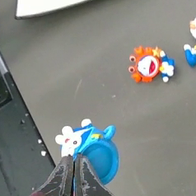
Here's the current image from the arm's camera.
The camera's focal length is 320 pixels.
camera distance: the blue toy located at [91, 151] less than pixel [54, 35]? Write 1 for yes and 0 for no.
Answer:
1
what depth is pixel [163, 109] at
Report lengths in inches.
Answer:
14.4
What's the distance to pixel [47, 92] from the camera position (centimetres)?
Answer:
42.5
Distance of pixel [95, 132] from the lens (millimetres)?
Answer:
156
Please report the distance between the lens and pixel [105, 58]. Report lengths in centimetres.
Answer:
42.0
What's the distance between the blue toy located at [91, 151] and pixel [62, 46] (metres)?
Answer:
0.319
